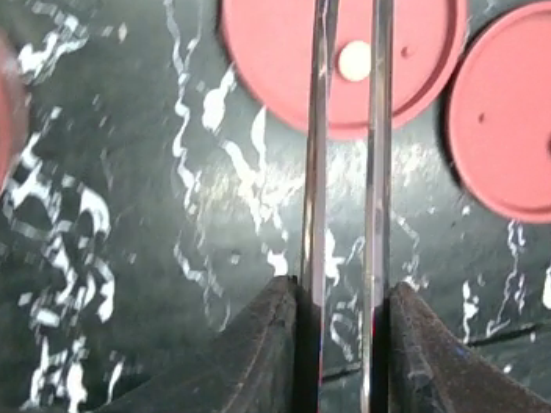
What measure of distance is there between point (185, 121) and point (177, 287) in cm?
10.1

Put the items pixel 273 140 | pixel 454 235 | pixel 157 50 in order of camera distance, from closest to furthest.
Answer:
1. pixel 157 50
2. pixel 273 140
3. pixel 454 235

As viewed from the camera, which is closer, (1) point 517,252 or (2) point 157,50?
(2) point 157,50

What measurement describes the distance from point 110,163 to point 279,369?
308 millimetres

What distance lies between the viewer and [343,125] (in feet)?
1.335

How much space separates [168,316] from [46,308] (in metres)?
0.069

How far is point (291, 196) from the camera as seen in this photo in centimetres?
41.9

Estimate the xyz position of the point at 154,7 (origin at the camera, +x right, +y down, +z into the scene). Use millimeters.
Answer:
(-65, -109, 377)

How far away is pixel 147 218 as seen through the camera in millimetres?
406

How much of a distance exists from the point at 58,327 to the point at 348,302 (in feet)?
0.582

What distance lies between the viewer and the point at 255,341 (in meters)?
0.103

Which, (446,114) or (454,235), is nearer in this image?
(446,114)

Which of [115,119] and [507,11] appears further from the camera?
[507,11]

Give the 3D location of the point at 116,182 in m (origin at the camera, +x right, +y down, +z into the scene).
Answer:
(-0.089, -0.014, 0.398)

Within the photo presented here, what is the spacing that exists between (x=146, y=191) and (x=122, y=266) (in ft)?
0.155

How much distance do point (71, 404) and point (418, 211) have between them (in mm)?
247

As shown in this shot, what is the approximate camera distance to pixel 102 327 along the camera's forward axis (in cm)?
41.8

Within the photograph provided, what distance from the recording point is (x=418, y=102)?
403 millimetres

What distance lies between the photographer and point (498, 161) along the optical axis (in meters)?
0.436

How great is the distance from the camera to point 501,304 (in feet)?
1.538

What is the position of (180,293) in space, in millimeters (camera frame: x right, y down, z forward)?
(-56, 53, 422)

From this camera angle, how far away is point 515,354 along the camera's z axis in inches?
19.10

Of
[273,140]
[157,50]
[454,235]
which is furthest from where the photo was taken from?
[454,235]
